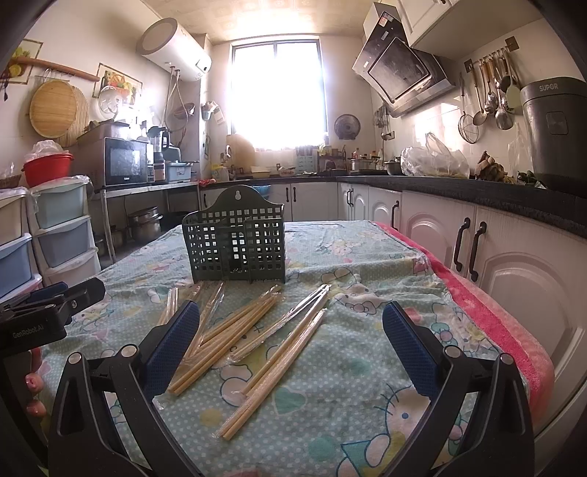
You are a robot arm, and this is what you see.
Query: Find the real distance, not the image one, between the spot at (406, 149) and the spot at (121, 114).
Result: 184.8 centimeters
Query: The spot at (406, 149) vs the spot at (121, 114), which is nearer the lens?
Result: the spot at (406, 149)
Query: What's the camera depth reading for the spot at (382, 154)?
Result: 189.0 centimeters
Query: Report the depth difference of the spot at (459, 266) with respect to the spot at (335, 391).
Result: 25.9 centimeters
Query: How far is the spot at (371, 85) from me, looking through this camera?
Result: 154.0 centimeters
Query: Depth of the spot at (185, 417) from the viewer?
Result: 12.4 centimeters
Query: How long would a straight line from the spot at (382, 154) to the spot at (371, 85) be?
Result: 66.6 centimeters
